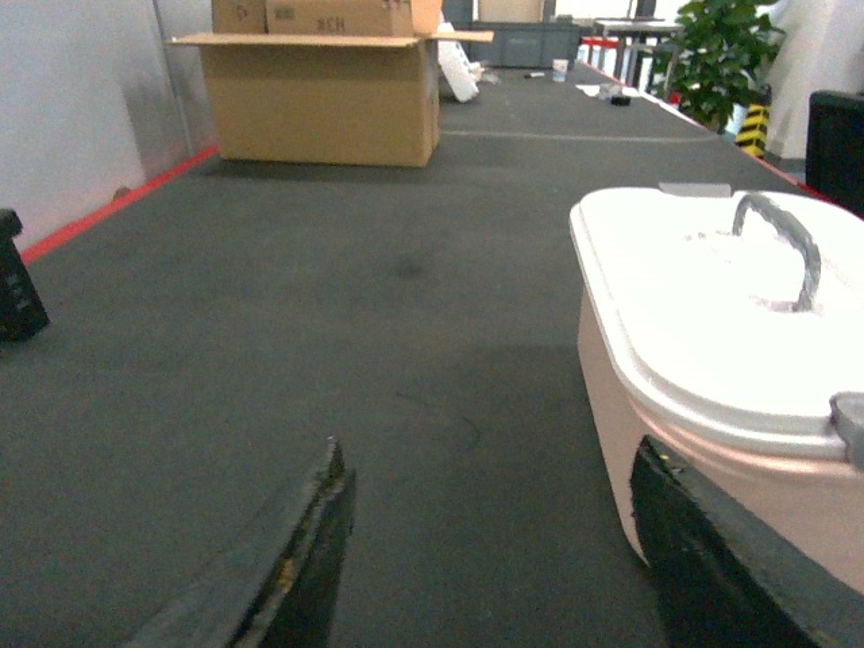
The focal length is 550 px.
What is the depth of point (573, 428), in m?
0.47
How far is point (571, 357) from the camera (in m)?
0.56
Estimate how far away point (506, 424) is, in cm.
46.8
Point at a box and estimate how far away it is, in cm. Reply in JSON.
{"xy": [355, 23], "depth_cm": 102.4}
